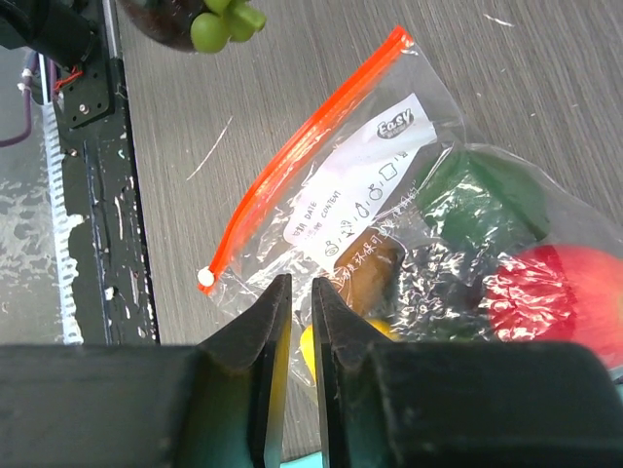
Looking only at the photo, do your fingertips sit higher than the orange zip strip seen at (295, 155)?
No.
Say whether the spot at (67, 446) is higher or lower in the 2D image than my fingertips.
In the 2D image, the spot at (67, 446) appears lower than the fingertips.
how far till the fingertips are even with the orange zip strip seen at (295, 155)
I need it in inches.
4.6 inches more.
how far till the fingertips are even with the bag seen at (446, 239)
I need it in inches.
3.0 inches more.
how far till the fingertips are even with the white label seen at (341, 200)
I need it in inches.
4.5 inches more.
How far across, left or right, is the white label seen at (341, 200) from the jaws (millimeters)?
It's 27 millimeters right.
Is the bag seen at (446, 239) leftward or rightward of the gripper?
Confirmed: right.
